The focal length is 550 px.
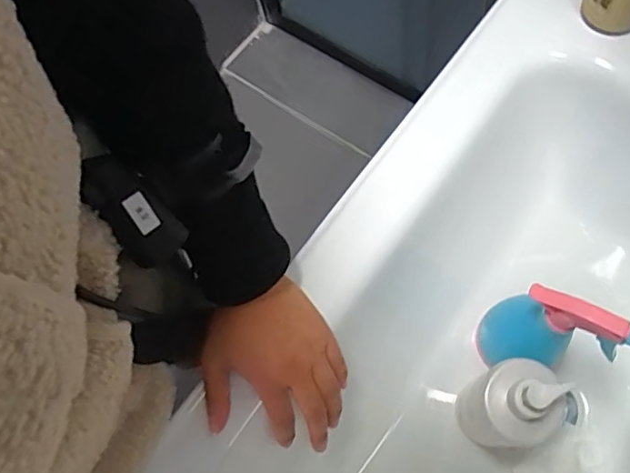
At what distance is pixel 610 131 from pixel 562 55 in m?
0.094

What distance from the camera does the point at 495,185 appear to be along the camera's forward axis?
609mm

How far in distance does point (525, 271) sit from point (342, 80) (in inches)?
41.73

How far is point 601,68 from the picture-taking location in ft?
1.724

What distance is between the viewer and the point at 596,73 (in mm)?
528

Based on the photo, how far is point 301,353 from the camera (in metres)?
0.433

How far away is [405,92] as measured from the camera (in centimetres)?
141.6

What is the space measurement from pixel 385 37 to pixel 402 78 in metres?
0.134

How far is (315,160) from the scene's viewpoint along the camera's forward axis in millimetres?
1453

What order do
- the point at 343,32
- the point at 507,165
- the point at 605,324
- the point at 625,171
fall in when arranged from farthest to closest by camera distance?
1. the point at 343,32
2. the point at 507,165
3. the point at 625,171
4. the point at 605,324

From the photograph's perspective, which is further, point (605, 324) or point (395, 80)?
point (395, 80)

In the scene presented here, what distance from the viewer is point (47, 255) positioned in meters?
0.219

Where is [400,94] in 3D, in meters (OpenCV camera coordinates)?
(0.231, -0.372, 1.438)

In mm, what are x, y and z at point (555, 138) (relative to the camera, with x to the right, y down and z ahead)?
(261, -107, 565)

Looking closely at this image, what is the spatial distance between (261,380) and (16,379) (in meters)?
0.263

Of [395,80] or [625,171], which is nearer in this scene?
[625,171]

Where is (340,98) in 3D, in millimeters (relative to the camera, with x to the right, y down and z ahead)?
(83, -390, 1590)

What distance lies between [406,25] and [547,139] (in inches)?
26.21

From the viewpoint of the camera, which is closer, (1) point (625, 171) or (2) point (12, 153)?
(2) point (12, 153)

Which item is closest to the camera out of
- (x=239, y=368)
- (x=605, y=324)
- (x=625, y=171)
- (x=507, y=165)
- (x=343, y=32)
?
(x=605, y=324)

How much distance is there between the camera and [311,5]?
4.536ft

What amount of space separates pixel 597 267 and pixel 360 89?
3.482 feet

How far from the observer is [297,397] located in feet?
1.430
